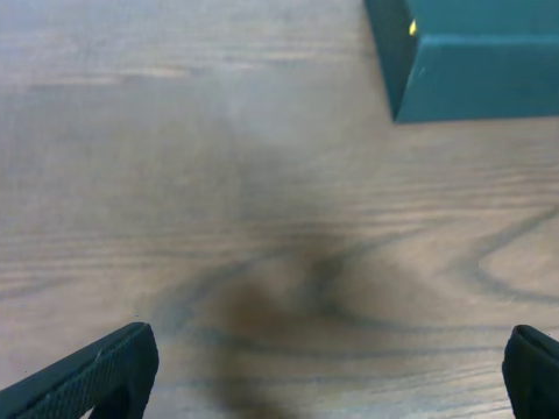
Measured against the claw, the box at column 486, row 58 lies right.
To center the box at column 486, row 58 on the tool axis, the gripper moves 11.2 centimeters right and 5.2 centimeters up.
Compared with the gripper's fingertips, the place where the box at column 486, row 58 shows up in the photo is higher.
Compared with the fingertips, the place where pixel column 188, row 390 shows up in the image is lower.
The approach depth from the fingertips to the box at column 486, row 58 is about 21.4 centimeters.
